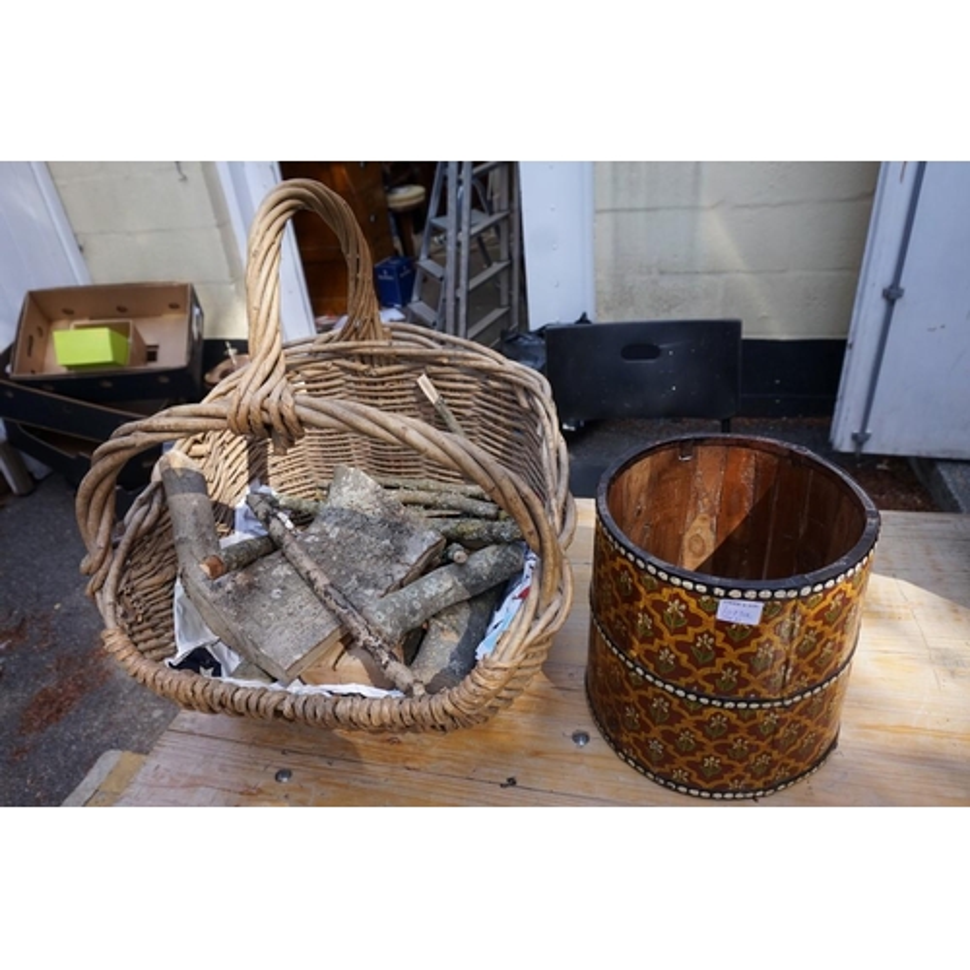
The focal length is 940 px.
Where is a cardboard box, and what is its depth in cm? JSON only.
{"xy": [123, 311], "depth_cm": 225.0}
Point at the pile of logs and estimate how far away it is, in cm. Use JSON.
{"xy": [350, 579], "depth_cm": 113.9}
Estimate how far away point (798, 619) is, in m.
0.817
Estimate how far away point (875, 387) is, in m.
1.922
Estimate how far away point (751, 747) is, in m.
0.891
